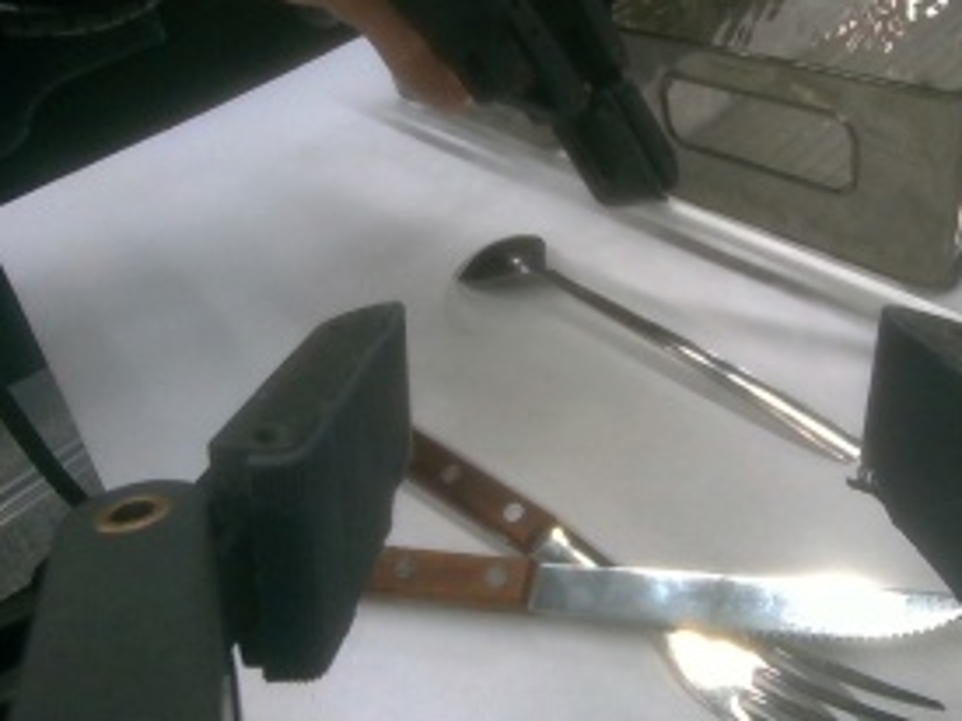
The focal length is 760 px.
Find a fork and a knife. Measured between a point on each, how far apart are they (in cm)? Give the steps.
Fork: pixel (753, 677), depth ≈ 18.0 cm
Knife: pixel (778, 607), depth ≈ 19.0 cm
Gap in the image plane ≈ 1.5 cm
Depth gap = 19.0 - 18.0 = 1.0 cm
Distance = sqrt(gap in the image plane^2 + depth gap^2) = sqrt(1.5^2 + 1.0^2) = 1.8 cm
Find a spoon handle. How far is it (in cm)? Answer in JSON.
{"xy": [774, 400], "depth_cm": 24.1}
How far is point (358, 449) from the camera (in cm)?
8.1
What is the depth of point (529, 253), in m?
0.32
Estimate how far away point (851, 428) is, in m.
0.23
